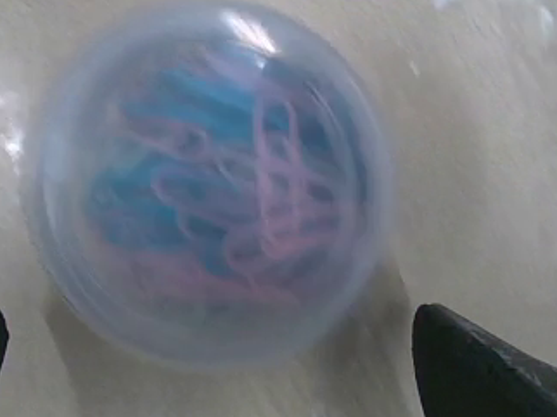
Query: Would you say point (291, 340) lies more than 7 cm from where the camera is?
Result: yep
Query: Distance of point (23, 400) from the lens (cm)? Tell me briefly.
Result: From where the picture was taken, point (23, 400) is about 16.8 cm away.
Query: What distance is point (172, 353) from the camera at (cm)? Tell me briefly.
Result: The depth of point (172, 353) is 16.1 cm.
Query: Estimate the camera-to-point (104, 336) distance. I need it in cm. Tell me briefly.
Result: In this image, the depth of point (104, 336) is roughly 16.4 cm.
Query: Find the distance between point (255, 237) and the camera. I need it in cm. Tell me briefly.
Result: The range from the camera to point (255, 237) is 15.2 cm.
